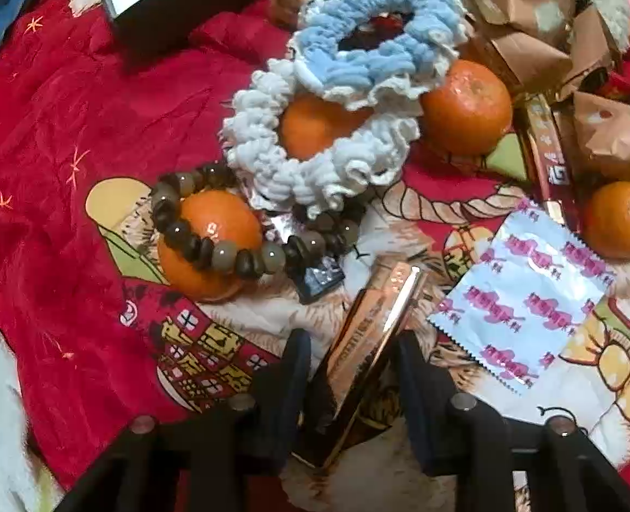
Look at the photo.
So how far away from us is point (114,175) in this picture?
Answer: approx. 156 millimetres
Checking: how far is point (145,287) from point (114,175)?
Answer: approx. 68 millimetres
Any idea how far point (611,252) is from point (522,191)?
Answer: approx. 47 millimetres
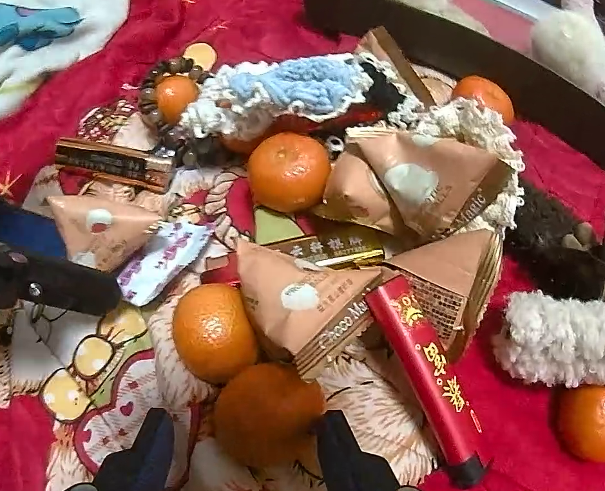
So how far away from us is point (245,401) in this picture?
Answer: approx. 106 millimetres
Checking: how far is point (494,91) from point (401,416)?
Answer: approx. 169 millimetres
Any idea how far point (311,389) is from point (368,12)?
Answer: approx. 232 millimetres
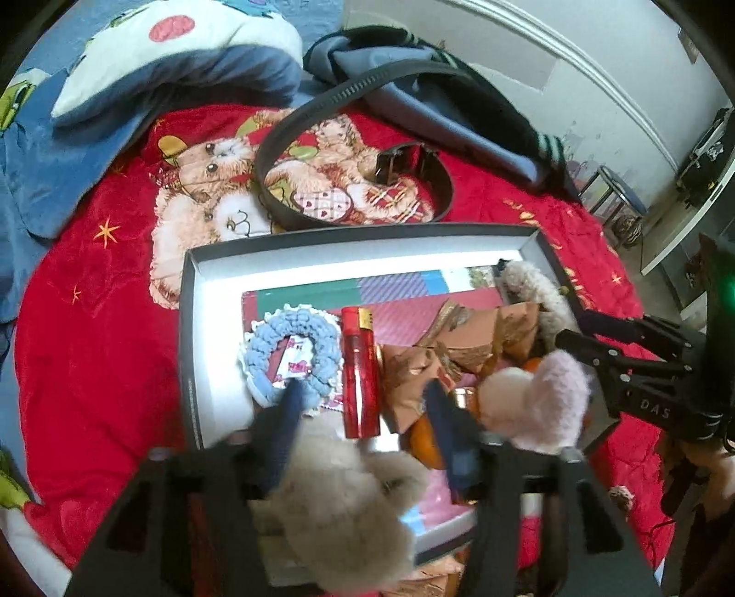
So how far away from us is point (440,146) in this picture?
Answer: approx. 328 millimetres
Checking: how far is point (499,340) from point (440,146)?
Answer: approx. 290 millimetres
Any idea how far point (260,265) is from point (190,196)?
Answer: approx. 133 millimetres
